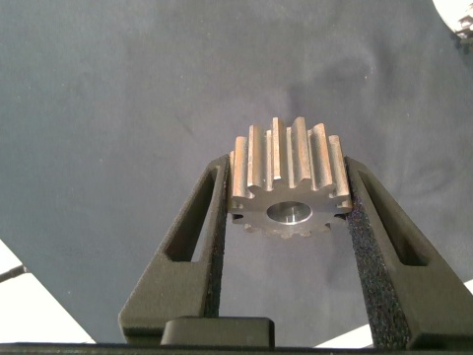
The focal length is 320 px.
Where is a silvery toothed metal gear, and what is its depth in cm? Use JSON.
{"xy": [288, 190], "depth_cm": 10.3}
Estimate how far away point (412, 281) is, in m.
0.071
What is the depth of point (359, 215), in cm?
9.8
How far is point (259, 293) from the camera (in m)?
0.346
